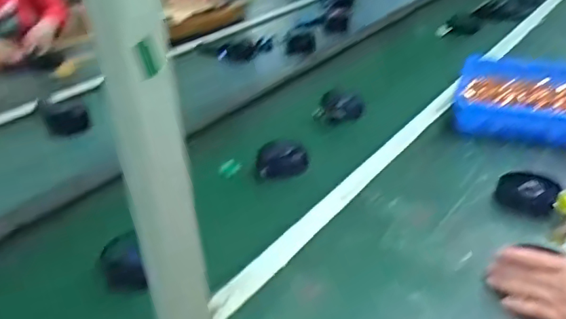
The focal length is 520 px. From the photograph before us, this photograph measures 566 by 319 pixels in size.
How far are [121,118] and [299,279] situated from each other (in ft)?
0.985

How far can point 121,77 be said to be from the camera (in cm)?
40.3

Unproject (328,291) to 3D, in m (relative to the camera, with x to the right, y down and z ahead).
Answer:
(0.051, 0.150, 0.593)

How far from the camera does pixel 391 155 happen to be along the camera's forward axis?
0.833m

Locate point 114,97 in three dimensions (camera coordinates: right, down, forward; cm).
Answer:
(-13.3, -4.9, 41.2)

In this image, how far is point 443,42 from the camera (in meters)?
1.547

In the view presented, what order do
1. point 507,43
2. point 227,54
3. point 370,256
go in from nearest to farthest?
point 370,256 → point 227,54 → point 507,43

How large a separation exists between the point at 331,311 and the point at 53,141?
2.413 ft

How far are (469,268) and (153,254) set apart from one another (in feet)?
1.211

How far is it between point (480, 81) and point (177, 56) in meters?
0.765

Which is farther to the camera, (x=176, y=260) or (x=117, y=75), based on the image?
(x=176, y=260)

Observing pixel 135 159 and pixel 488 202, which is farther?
pixel 488 202

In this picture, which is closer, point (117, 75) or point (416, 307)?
point (117, 75)

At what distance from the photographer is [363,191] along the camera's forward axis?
0.754 m

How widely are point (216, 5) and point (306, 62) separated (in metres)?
0.532

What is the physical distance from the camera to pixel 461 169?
817 mm

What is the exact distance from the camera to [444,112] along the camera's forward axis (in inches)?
35.98

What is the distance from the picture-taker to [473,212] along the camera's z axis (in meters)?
0.719

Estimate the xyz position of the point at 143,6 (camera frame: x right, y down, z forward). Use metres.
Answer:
(-0.104, -0.114, 0.391)

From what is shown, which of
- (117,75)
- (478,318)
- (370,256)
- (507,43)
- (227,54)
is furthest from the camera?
(507,43)

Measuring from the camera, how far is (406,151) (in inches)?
32.53

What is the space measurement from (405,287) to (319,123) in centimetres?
49.6

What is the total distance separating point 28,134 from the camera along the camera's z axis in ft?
3.409
